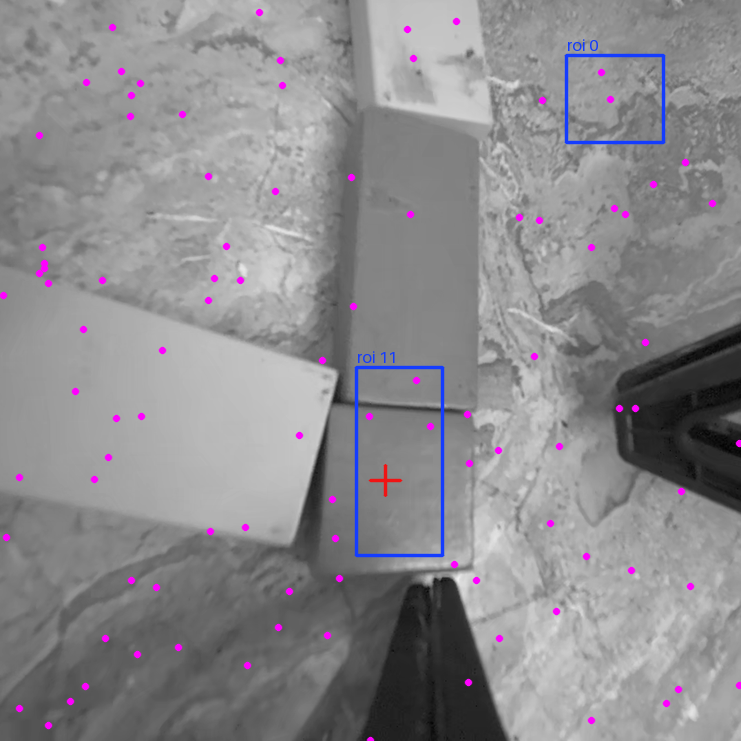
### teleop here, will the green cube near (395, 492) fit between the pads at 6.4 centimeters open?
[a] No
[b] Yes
b

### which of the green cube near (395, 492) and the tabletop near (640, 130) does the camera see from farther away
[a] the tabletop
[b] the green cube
a

